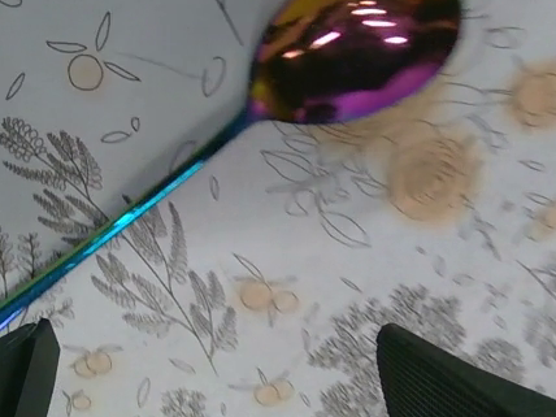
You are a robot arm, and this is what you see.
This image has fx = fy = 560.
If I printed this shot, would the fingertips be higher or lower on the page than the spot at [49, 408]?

higher

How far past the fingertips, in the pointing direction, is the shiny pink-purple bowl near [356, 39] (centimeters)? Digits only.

5.0

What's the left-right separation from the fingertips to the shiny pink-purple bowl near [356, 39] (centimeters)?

3.6 right

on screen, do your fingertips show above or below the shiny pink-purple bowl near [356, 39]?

below

